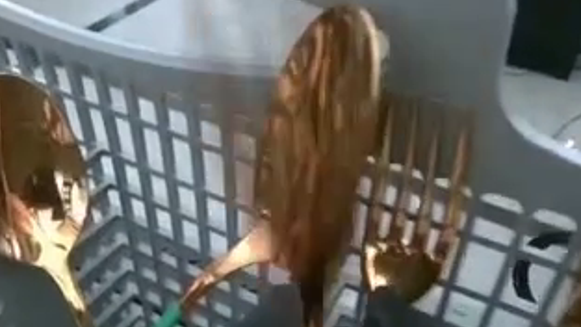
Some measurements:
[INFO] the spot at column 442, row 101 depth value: 11.9 centimeters.
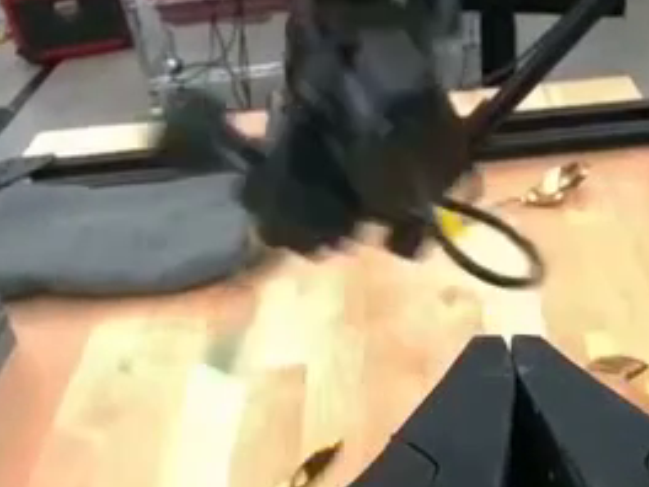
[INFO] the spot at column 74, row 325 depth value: 71.0 centimeters.
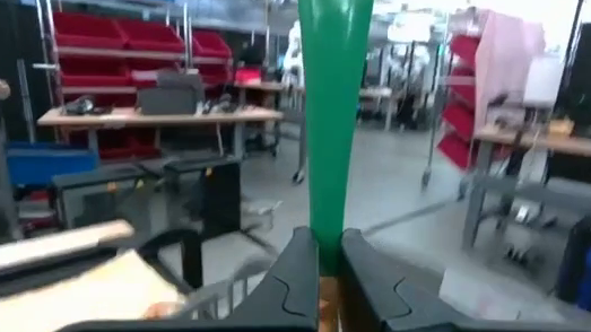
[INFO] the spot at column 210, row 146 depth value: 310.3 centimeters.
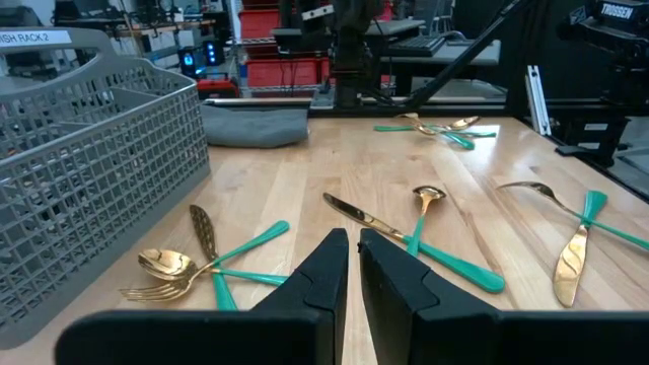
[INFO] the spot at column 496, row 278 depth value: 29.0 centimeters.
